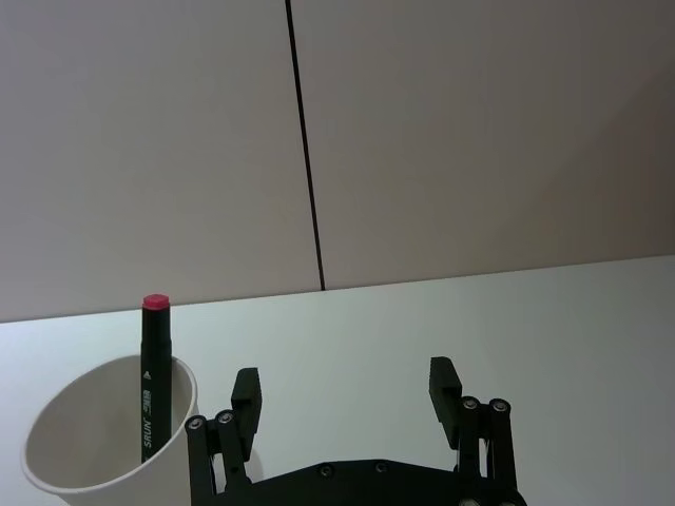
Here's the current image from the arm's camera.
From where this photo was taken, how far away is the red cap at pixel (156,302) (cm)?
22.2 centimetres
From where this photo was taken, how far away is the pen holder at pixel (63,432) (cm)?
23.8 centimetres
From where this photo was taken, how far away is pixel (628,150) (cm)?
40.2 centimetres
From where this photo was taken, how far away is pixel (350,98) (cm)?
36.6 centimetres
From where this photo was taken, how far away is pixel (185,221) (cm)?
42.3 centimetres
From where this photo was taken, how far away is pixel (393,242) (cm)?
45.0 centimetres
